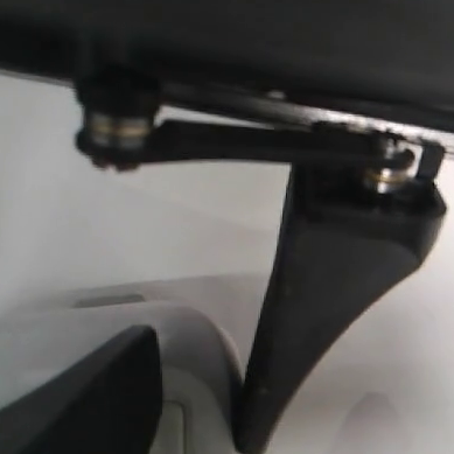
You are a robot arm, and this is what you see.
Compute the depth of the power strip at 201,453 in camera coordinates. I'd estimate 11.5 cm.
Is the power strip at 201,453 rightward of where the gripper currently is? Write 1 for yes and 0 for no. 0
